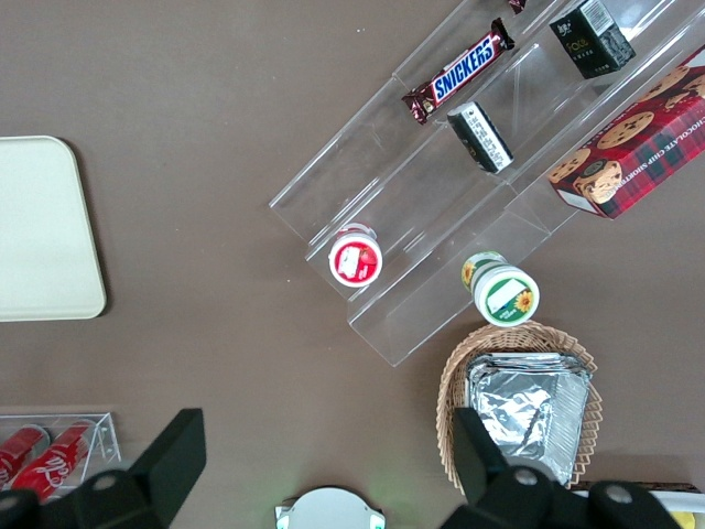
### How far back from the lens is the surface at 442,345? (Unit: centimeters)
Relative to the camera, the surface at 442,345 sits at a depth of 63.7 centimeters.

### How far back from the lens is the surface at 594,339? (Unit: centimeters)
Relative to the camera, the surface at 594,339 sits at a depth of 62.9 centimeters.

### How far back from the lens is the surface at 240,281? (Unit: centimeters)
Relative to the camera, the surface at 240,281 sits at a depth of 60.6 centimeters.

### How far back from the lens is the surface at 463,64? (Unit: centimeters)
Relative to the camera, the surface at 463,64 sits at a depth of 46.6 centimeters.

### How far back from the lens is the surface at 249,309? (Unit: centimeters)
Relative to the camera, the surface at 249,309 sits at a depth of 61.8 centimeters.

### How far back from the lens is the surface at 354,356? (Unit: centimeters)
Relative to the camera, the surface at 354,356 sits at a depth of 63.7 centimeters.

